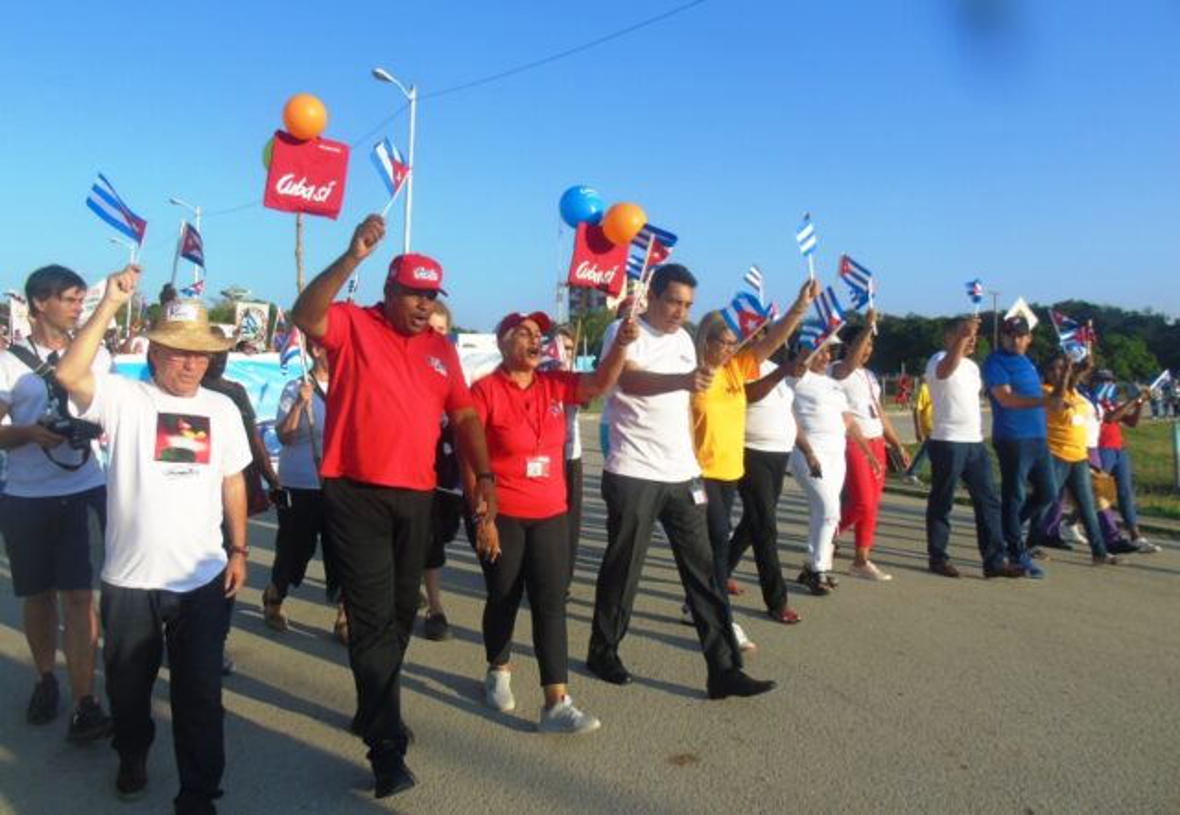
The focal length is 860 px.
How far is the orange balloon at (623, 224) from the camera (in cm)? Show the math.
Endpoints: (636, 204), (608, 240)
Actual span ≈ 31.9 cm
Span in the image = √((636 − 608)² + (240 − 204)²) = 46 px
Distance = focal length × actual span / span in the image = 860 × 31.9 / 46 = 596.4 cm
